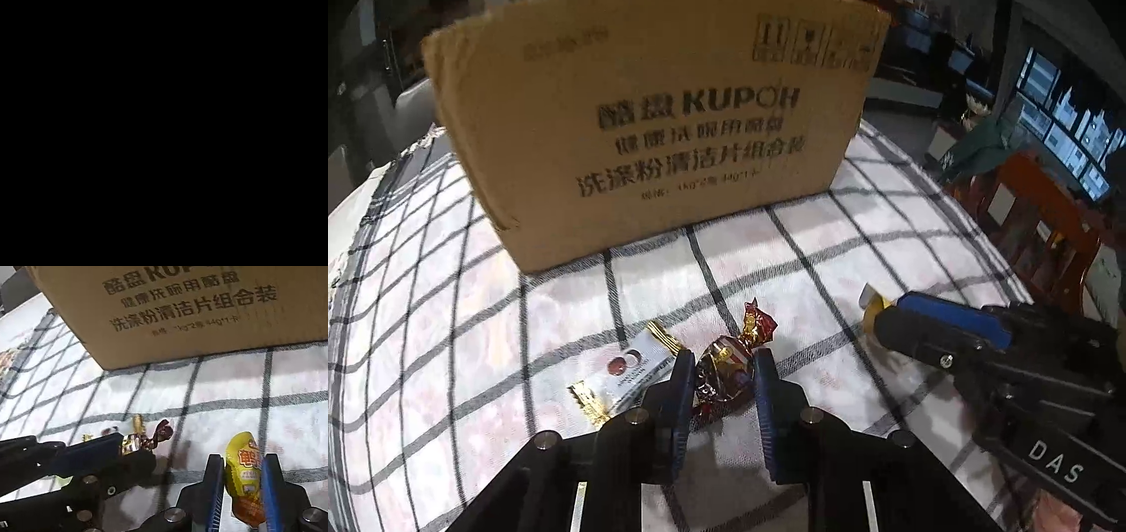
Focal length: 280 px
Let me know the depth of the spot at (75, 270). approx. 7.3 inches
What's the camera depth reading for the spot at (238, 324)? approx. 7.5 inches
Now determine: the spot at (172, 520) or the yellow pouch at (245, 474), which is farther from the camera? the yellow pouch at (245, 474)
